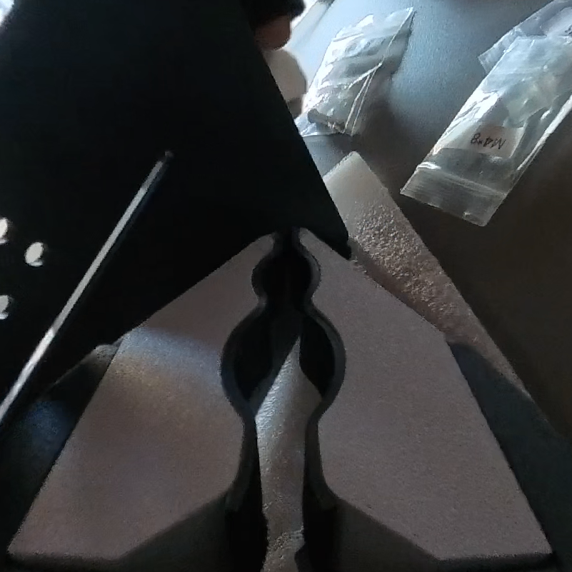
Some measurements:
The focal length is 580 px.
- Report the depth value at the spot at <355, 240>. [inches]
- 7.6 inches.
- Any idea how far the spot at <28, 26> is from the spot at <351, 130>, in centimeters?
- 16.0 centimeters.
